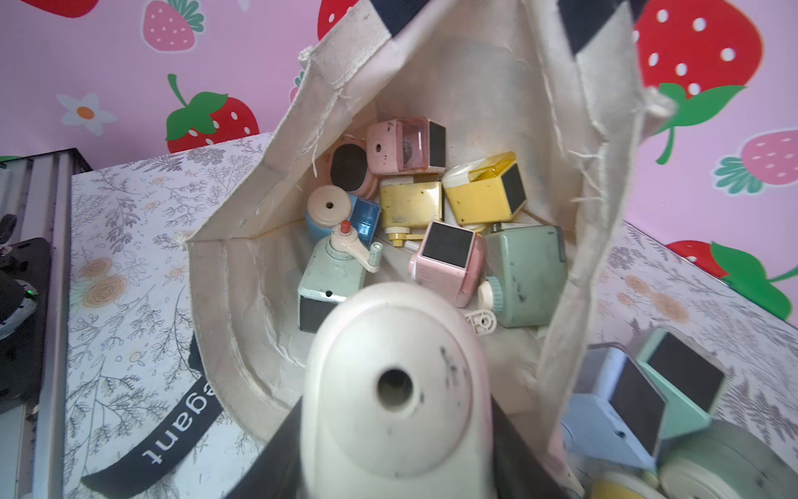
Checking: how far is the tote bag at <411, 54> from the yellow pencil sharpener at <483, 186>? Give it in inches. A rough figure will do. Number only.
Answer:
6
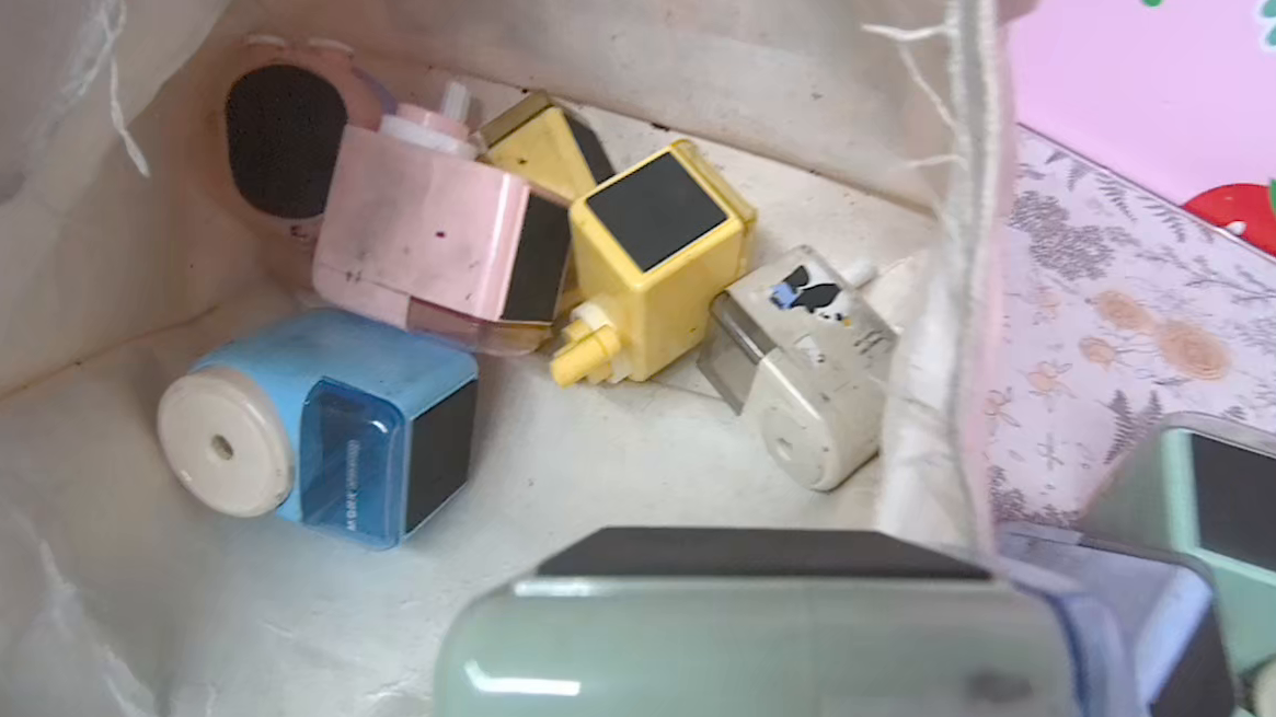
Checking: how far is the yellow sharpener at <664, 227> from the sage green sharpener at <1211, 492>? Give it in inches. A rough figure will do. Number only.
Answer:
8
